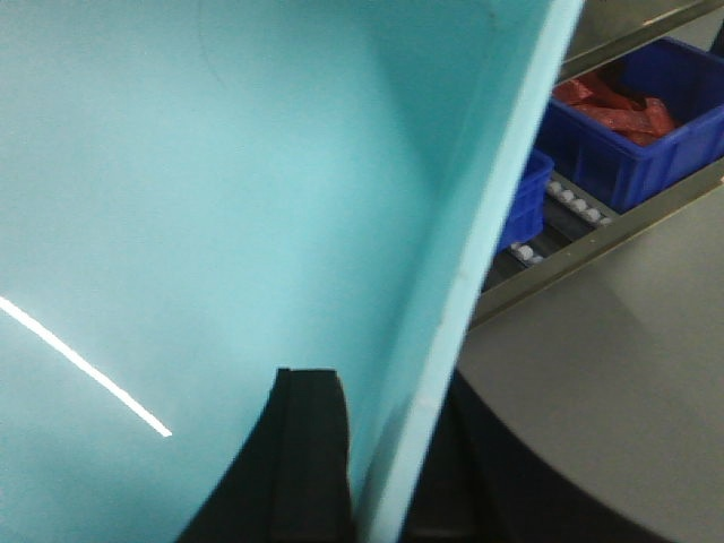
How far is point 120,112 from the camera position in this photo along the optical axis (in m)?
0.173

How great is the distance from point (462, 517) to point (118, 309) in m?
0.138

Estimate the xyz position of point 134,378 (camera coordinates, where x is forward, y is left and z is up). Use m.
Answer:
(0.180, 0.073, -0.040)

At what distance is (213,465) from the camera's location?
7.29 inches

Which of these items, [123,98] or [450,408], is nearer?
[450,408]

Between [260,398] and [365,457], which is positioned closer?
[365,457]

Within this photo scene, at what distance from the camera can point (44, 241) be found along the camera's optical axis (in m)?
0.175

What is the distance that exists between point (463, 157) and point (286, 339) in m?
0.082

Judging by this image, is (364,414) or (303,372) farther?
(364,414)

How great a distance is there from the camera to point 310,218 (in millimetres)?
183

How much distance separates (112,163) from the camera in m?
0.175

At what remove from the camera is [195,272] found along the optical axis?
0.597 feet

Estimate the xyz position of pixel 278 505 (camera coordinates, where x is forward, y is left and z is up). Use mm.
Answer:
(75, 11, -34)

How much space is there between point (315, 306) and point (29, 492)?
0.346 feet

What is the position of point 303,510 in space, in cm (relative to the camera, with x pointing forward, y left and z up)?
(7.4, 0.8, -3.4)

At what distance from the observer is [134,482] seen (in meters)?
0.181

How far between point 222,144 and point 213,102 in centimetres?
1.3

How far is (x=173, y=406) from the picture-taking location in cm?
18.2

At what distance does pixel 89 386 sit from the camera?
179mm

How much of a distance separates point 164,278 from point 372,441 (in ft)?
0.325
